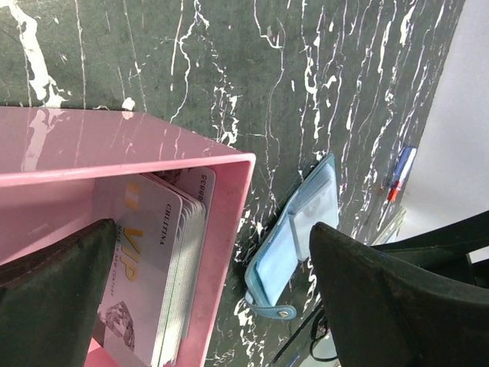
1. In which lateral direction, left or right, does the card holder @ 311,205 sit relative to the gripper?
right
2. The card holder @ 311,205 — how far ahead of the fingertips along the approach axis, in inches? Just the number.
4.4
